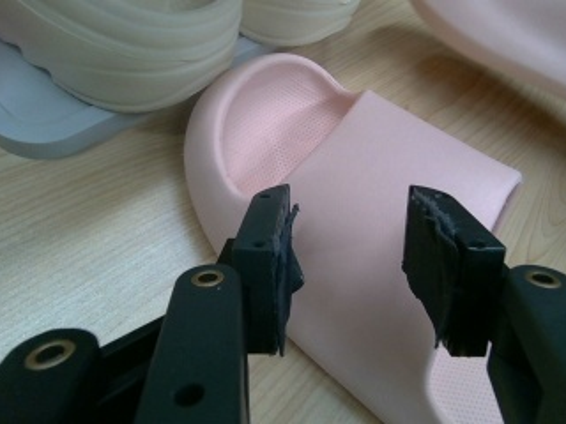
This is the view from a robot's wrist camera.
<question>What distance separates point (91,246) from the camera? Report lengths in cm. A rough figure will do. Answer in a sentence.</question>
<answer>From the lens, point (91,246) is about 16cm away.</answer>
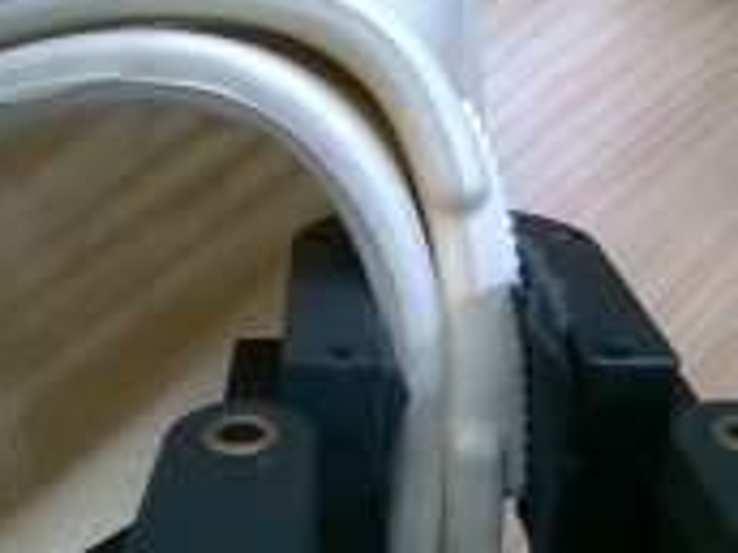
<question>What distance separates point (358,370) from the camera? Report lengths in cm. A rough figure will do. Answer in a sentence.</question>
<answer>From the lens, point (358,370) is about 8cm away.</answer>
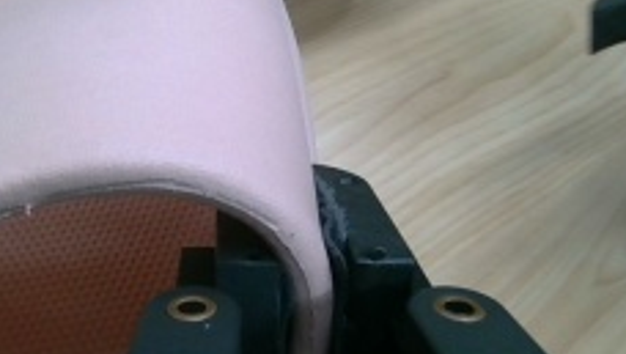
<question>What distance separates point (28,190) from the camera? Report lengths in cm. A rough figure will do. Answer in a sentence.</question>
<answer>From the lens, point (28,190) is about 7cm away.</answer>
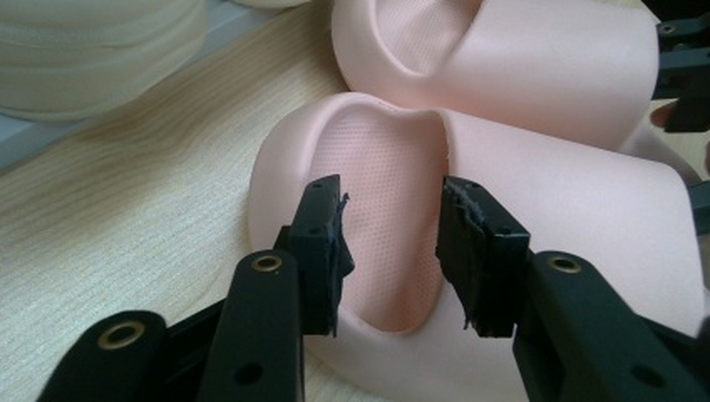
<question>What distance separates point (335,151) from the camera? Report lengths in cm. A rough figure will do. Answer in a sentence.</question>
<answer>From the lens, point (335,151) is about 12cm away.</answer>
